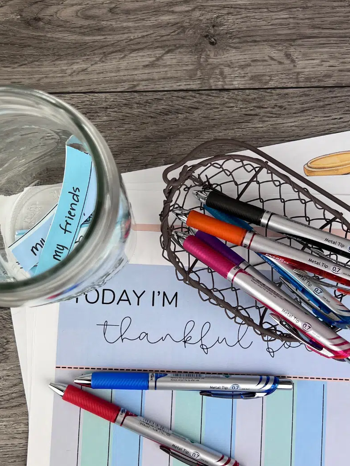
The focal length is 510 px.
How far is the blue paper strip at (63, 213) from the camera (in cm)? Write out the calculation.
Opposite edges: (74, 137), (41, 273)
Real span across the view ≈ 8.6 cm
Span in pixels = √((74 - 41)² + (273 - 137)²) = 140 px
Depth = focal length × real span / span in pixels = 510 × 8.6 / 140 = 31.3 cm
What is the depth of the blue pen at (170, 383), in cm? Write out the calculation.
Opposite edges: (74, 382), (293, 387)
Real span across the view ≈ 18.4 cm
Span in pixels = √((293 - 74)² + (387 - 382)²) = 219 px
Depth = focal length × real span / span in pixels = 510 × 18.4 / 219 = 42.8 cm
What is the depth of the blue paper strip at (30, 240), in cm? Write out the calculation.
Opposite edges: (55, 205), (31, 274)
Real span across the view ≈ 5.4 cm
Span in pixels = √((55 - 31)² + (274 - 205)²) = 73 px
Depth = focal length × real span / span in pixels = 510 × 5.4 / 73 = 37.7 cm
